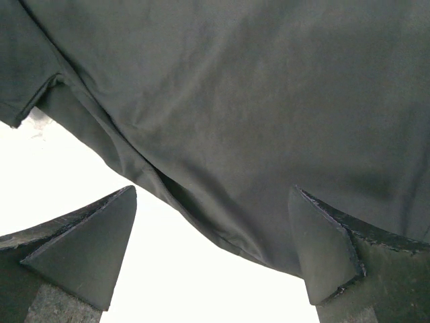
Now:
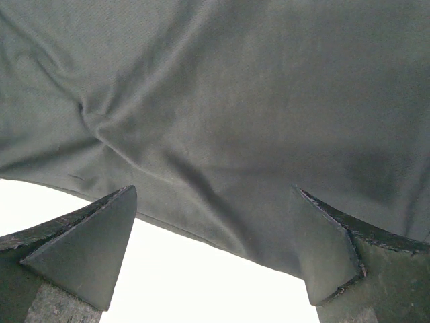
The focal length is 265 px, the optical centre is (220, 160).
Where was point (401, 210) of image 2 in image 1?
[396, 214]
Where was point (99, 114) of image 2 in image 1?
[129, 124]
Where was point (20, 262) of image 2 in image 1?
on the gripper
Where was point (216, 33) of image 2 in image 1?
[232, 59]
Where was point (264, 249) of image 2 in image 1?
[272, 250]
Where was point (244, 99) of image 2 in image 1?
[256, 114]
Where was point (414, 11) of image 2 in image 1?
[400, 43]
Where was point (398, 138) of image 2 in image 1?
[391, 149]
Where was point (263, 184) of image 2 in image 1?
[271, 189]
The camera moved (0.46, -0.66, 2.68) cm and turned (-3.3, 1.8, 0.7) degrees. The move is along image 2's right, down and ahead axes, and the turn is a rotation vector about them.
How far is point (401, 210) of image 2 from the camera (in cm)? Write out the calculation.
In image 1: (396, 214)
Lens distortion: small
With the camera's turn undone = (396, 214) rotated by (3.3, -1.8, -0.7) degrees = (383, 195)
Shift in x = 383 - 401 = -18 px
Pixels from centre = 383 - 220 = 163 px
Depth = (focal length · move right - pixels from centre · move ahead) / shift = (265 · 0.46 - 163 · 2.68) / (-18) = (121.9 - 436.84) / (-18) = -314.94 / (-18) = 17.5 cm
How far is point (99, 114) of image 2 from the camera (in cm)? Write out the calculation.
In image 1: (129, 124)
Lens distortion: small
With the camera's turn undone = (129, 124) rotated by (3.3, -1.8, -0.7) degrees = (118, 109)
Shift in x = 118 - 99 = 19 px
Pixels from centre = 118 - 220 = -102 px
Depth = (focal length · move right - pixels from centre · move ahead) / shift = (265 · 0.46 - (-102) · 2.68) / 19 = (121.9 - (-273.36)) / 19 = 395.26 / 19 = 20.8 cm
